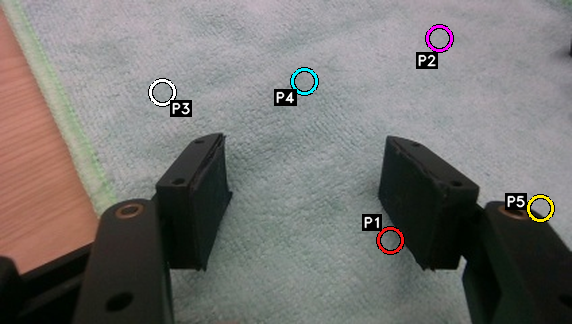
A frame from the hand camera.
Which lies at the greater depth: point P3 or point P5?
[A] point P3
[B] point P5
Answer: A
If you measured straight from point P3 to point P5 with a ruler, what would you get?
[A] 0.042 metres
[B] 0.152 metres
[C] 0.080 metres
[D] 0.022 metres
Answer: B
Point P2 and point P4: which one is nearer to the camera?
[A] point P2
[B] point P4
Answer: B
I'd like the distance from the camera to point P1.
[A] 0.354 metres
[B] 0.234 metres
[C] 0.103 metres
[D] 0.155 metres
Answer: C
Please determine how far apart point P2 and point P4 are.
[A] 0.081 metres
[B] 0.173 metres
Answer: A
